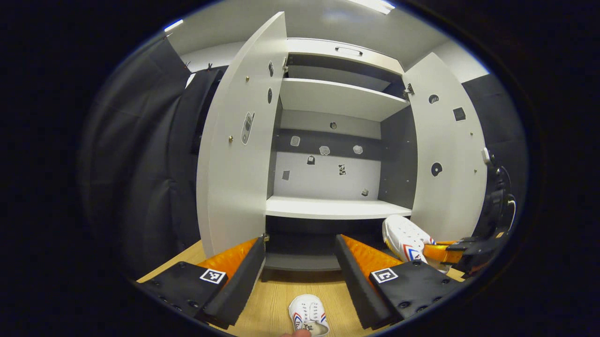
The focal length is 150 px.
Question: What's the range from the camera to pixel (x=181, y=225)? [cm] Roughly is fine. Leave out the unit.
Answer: 60

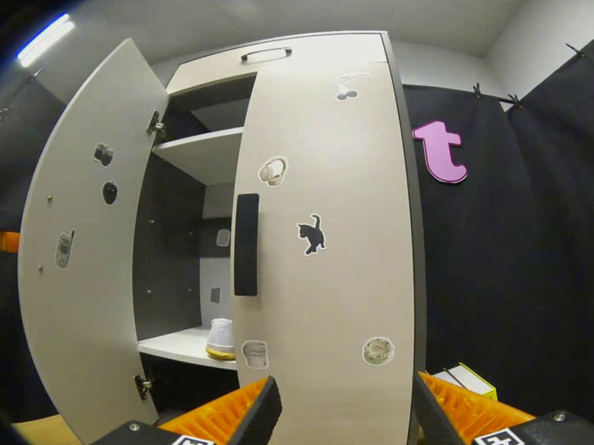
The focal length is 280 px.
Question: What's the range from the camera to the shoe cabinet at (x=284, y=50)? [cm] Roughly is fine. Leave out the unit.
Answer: 50

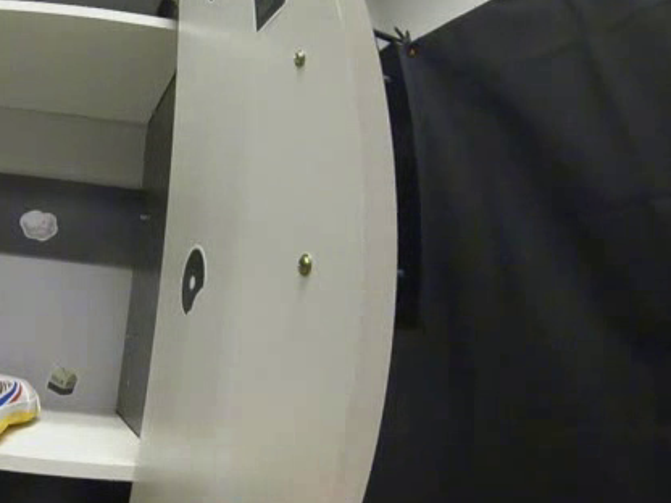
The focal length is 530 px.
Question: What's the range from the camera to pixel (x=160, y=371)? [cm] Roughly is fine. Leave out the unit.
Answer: 32

